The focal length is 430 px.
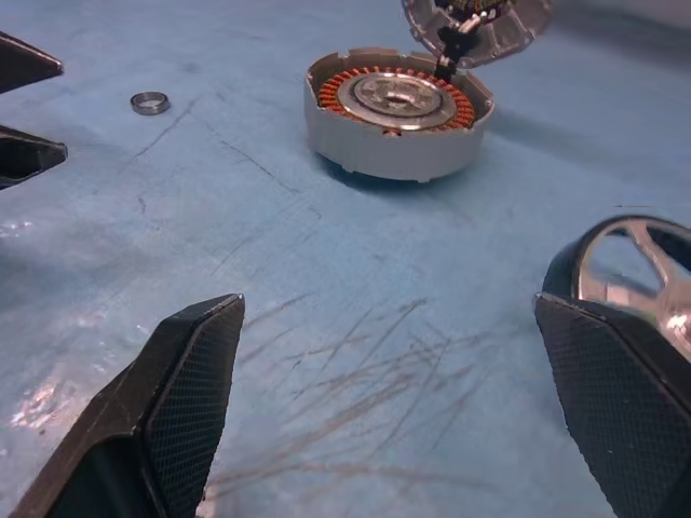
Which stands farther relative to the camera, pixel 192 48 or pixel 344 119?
pixel 192 48

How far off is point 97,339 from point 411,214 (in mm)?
137

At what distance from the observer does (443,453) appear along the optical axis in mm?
129

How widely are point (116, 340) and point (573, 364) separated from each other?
138 millimetres

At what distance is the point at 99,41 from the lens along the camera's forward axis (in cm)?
29.8

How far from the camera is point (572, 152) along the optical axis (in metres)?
0.242

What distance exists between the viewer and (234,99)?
0.846 ft

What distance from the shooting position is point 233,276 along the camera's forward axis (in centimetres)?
16.9

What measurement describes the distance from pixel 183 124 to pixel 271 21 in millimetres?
160

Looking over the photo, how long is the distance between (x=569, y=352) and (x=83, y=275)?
165mm

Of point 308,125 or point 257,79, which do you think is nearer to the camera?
point 308,125

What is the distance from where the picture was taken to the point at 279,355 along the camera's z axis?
0.147 metres

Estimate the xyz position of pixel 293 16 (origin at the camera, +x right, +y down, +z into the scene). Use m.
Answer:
(-0.037, -0.201, 0.351)

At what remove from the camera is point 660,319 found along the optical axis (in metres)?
0.132

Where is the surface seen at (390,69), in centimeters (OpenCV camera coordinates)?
(3.0, -10.9, 24.4)

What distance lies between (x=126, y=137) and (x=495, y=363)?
208 mm

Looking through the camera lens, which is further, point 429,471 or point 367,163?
point 367,163

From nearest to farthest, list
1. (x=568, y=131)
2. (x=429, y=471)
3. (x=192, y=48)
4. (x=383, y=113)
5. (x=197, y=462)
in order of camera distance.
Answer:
(x=197, y=462) < (x=429, y=471) < (x=383, y=113) < (x=568, y=131) < (x=192, y=48)

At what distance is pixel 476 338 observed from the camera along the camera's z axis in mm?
157

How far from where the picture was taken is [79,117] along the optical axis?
0.772 feet

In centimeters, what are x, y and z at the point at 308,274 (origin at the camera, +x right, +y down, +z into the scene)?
(-1.2, 0.6, 17.2)

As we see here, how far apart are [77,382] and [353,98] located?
6.71 inches

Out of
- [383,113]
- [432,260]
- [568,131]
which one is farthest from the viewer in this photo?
[568,131]
